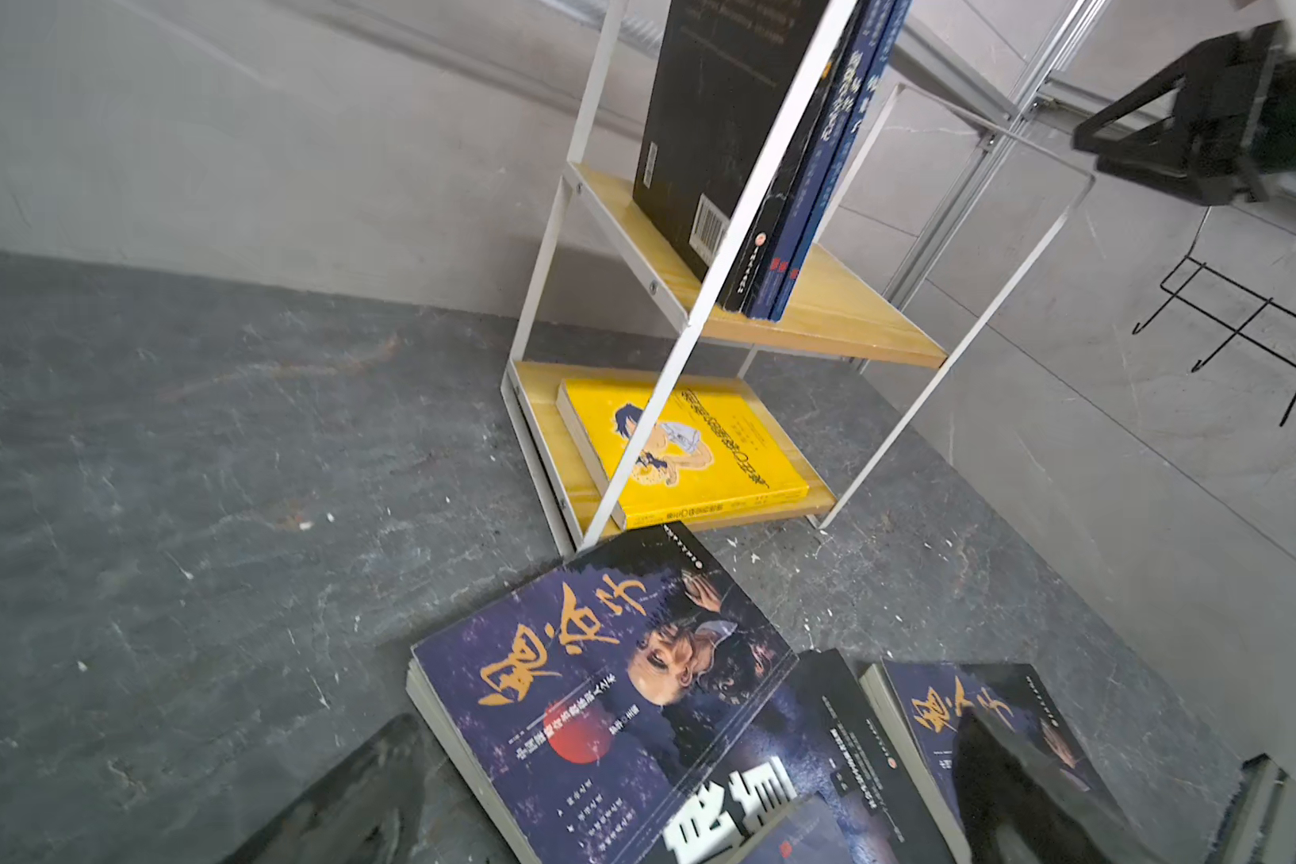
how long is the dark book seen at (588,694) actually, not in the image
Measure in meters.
~0.211 m

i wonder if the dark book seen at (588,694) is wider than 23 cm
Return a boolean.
false

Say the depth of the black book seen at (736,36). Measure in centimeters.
~27.2 cm

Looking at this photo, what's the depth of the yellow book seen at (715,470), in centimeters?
~47.6 cm

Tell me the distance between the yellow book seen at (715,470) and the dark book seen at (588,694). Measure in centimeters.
~22.0 cm

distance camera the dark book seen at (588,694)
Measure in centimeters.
~30.7 cm

